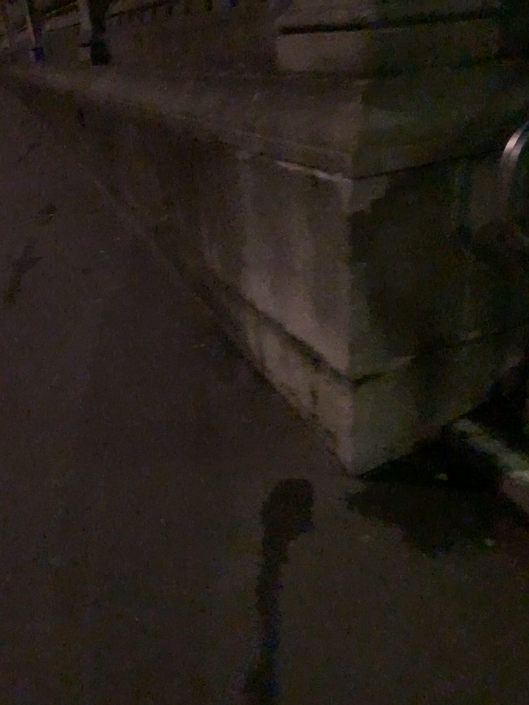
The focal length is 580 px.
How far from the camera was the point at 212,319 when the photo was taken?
2594 mm

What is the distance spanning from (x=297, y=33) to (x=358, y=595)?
1.46m

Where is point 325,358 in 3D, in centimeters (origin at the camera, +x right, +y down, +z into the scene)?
(18, 4, 173)

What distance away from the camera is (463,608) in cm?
138

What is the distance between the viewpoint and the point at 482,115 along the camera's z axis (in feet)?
4.76

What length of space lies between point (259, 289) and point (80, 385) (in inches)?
32.5

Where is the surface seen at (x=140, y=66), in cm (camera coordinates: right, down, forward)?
(-63, -144, 302)

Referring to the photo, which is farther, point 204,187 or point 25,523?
point 204,187

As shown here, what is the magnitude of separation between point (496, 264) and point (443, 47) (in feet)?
1.96

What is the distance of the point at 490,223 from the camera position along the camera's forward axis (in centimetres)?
150

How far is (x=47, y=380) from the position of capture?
2.32 meters

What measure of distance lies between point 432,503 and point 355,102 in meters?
1.10

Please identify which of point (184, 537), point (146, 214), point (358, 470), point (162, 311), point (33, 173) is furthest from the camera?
point (33, 173)

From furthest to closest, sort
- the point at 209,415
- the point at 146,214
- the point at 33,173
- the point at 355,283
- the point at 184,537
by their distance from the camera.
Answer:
the point at 33,173
the point at 146,214
the point at 209,415
the point at 184,537
the point at 355,283

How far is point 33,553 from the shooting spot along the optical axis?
1.62 meters

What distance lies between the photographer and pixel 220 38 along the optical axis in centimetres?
223

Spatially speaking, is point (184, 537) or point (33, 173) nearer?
point (184, 537)

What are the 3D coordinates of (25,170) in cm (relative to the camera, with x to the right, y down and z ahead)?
(-202, -148, 495)

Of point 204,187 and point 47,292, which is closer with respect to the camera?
point 204,187

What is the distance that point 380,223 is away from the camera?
4.82 feet

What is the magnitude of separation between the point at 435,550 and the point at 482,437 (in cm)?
44

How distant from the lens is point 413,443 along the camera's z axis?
1843mm

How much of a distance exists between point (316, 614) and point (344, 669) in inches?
5.8
